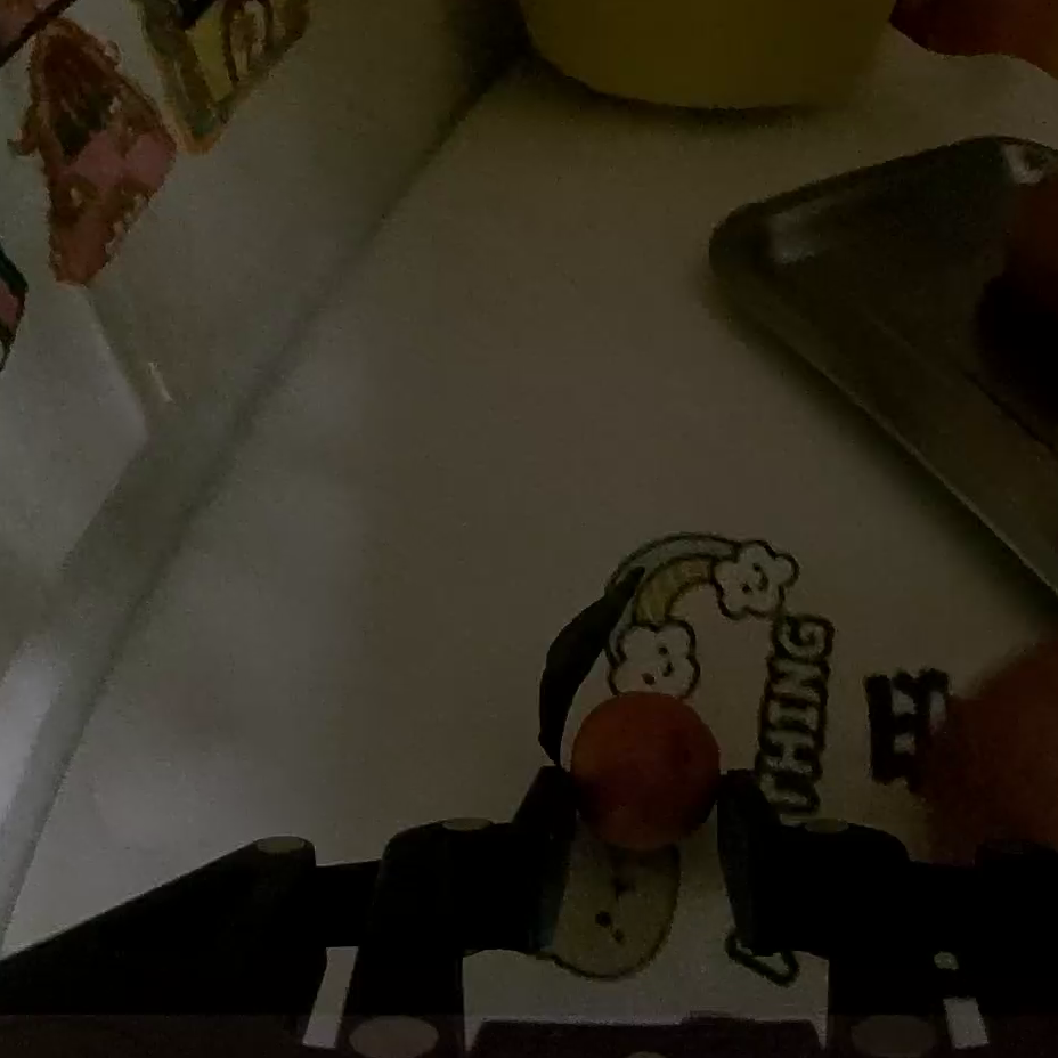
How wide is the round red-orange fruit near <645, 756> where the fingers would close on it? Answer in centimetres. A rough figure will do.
The round red-orange fruit near <645, 756>: about 3 cm.
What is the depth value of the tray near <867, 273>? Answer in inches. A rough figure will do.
11 in from the camera.
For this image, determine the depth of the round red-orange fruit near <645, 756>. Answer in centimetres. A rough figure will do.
15 cm from the camera.
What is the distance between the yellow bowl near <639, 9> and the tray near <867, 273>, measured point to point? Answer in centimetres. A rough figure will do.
Best guess: 14 cm.
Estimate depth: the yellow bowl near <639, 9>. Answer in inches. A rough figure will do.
It's about 11 in away.
